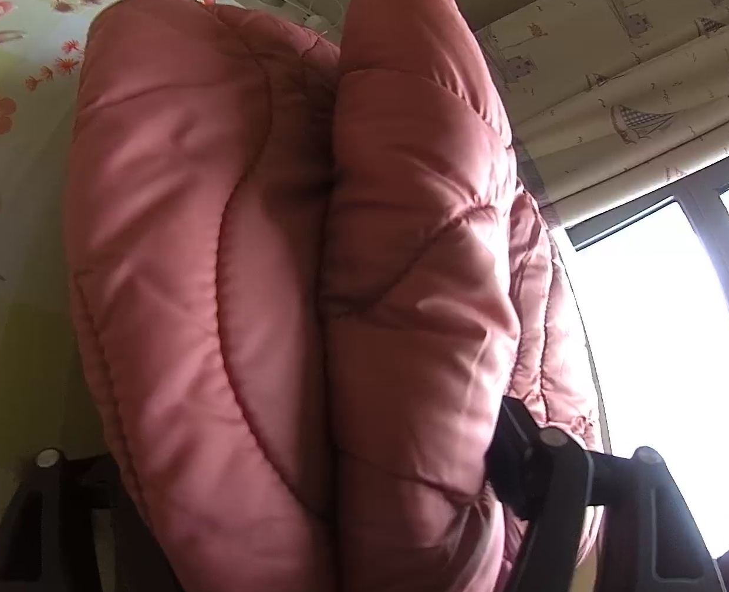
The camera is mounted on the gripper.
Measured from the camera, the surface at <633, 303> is 81.8 cm away.
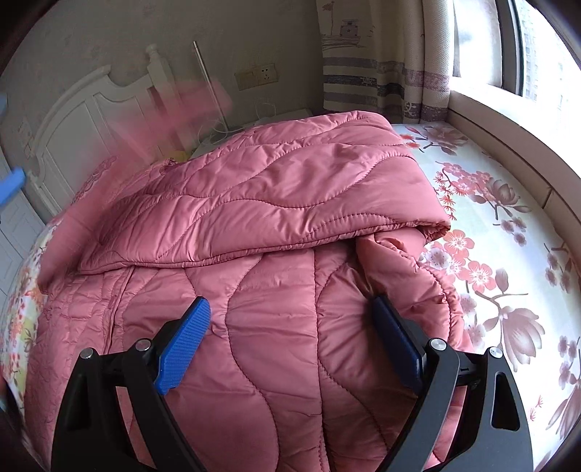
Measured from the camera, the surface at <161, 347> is 6.9 cm away.
